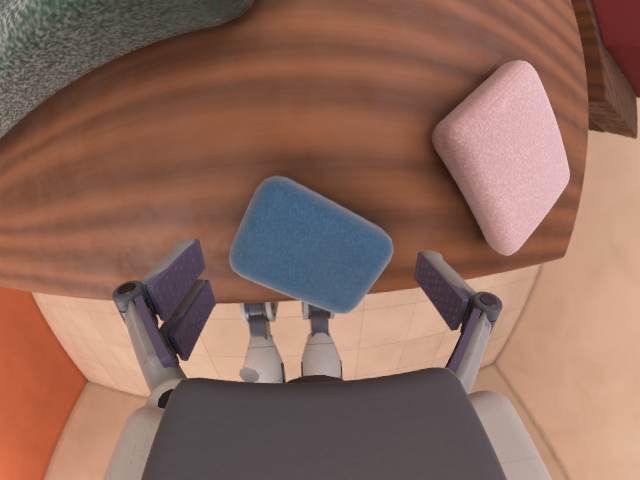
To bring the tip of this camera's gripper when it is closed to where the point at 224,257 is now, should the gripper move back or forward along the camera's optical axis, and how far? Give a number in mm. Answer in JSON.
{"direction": "forward", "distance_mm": 93}

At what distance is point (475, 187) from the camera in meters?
0.179

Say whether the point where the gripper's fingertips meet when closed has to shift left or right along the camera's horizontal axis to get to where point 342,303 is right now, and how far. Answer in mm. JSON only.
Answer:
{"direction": "right", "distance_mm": 24}

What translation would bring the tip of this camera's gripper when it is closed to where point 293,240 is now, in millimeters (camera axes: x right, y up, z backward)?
(-15, 17, -45)

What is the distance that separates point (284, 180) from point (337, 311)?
12.1 cm

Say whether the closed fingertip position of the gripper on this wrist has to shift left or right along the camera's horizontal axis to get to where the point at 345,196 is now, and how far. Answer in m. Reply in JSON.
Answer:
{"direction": "right", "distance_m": 0.027}

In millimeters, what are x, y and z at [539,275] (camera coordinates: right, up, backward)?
(1669, -270, -1295)

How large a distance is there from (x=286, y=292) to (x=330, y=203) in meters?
0.081

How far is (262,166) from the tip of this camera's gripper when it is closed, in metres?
0.111

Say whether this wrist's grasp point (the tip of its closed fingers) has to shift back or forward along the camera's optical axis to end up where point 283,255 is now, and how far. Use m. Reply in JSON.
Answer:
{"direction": "forward", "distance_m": 0.049}

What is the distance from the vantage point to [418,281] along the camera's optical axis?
130 millimetres

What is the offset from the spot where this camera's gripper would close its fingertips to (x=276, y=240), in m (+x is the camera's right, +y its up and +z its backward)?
(-0.027, 0.017, -0.043)

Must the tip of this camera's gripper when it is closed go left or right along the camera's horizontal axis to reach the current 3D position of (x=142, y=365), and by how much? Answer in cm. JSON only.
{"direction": "left", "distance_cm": 4.5}

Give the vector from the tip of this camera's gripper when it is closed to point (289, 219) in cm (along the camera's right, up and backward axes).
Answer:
(-1.7, 3.1, -3.8)

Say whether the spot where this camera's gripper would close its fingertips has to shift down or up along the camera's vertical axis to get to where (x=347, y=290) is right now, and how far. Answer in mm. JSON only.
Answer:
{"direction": "down", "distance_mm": 25}

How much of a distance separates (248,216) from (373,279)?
0.114 meters

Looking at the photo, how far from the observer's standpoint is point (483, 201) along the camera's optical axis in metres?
0.184

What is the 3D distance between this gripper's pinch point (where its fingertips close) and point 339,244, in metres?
0.055

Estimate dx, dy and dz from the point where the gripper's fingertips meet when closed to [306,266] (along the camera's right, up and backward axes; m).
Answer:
(-0.006, -0.004, -0.055)

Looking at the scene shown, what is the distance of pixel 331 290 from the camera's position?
0.198 m
